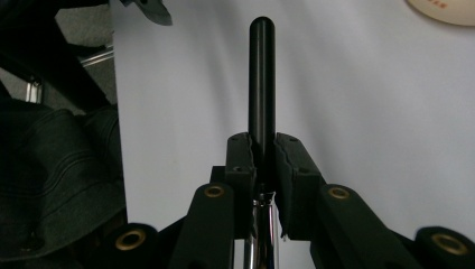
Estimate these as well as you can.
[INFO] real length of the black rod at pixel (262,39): 2.4 inches
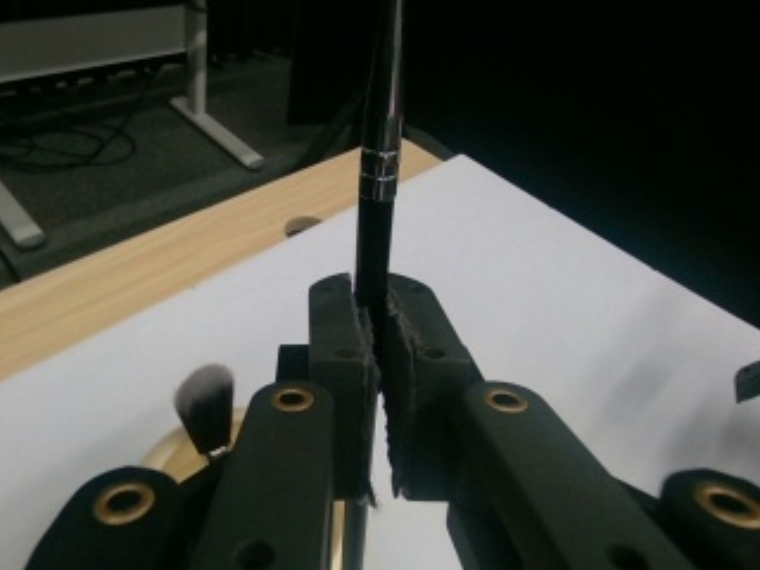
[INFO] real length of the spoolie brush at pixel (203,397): 1.4 inches
